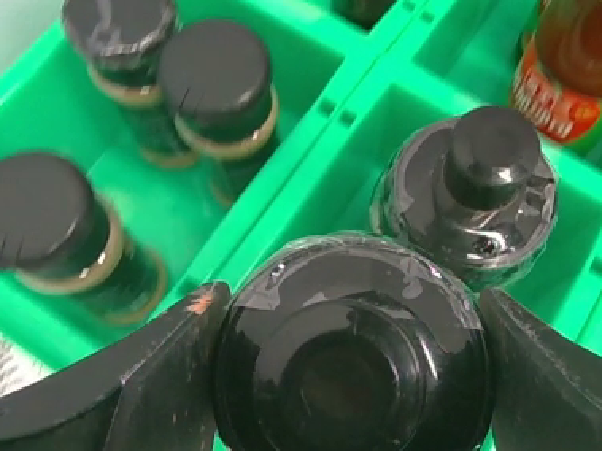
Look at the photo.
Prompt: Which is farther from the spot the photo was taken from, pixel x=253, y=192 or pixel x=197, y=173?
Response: Pixel x=197, y=173, I'd say.

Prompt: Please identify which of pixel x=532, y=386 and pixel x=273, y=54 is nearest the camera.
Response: Pixel x=532, y=386 is the nearer one.

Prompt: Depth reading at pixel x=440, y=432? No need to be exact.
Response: Pixel x=440, y=432 sits about 12 centimeters away.

